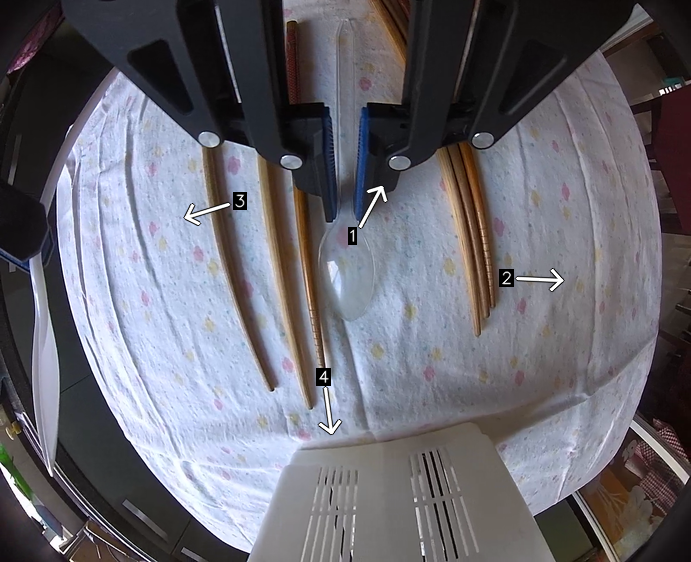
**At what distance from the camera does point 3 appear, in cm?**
13.7

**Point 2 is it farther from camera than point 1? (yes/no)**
yes

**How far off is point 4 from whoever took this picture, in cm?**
14.9

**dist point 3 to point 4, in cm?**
16.1

